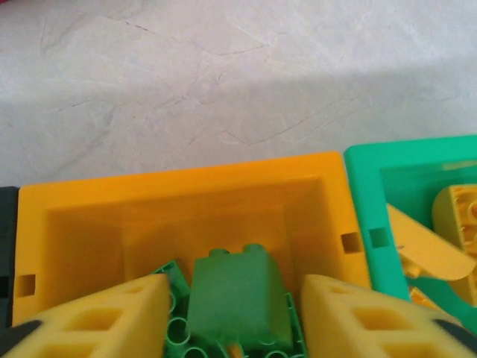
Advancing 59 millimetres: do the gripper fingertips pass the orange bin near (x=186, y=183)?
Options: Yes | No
Yes

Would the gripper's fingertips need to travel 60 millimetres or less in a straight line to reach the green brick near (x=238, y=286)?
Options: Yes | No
Yes

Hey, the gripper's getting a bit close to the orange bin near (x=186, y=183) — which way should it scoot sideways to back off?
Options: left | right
right

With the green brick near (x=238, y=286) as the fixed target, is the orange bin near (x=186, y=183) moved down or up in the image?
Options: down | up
down

